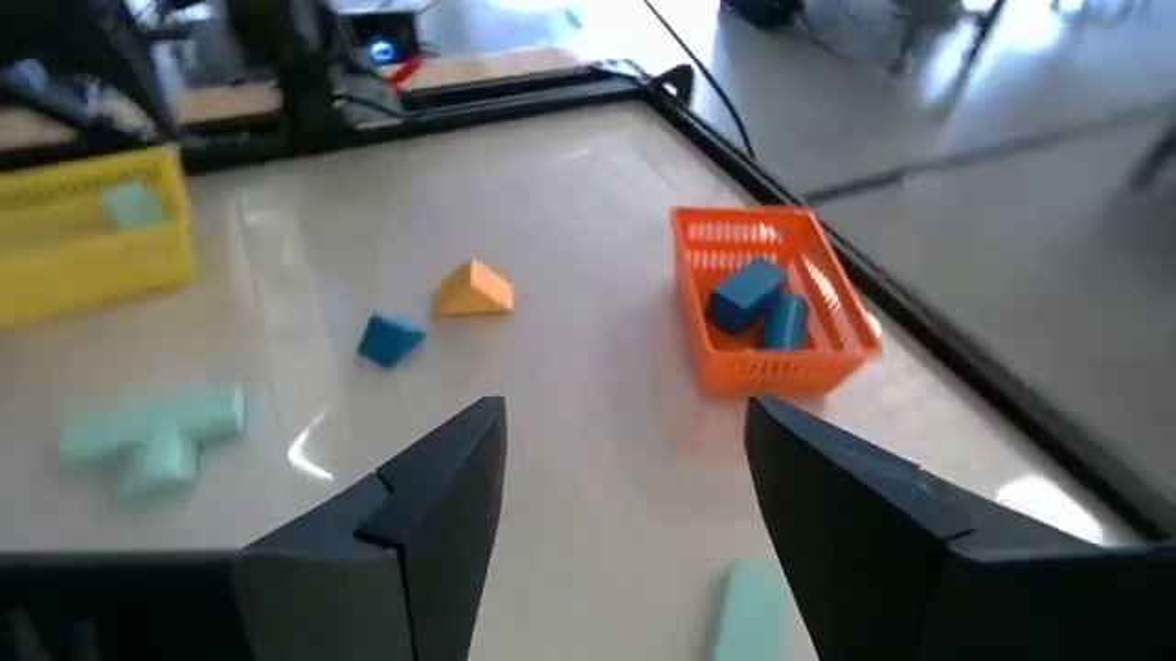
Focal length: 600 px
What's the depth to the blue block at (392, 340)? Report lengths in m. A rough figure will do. 0.40 meters
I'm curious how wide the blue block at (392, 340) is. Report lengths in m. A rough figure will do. 0.03 meters
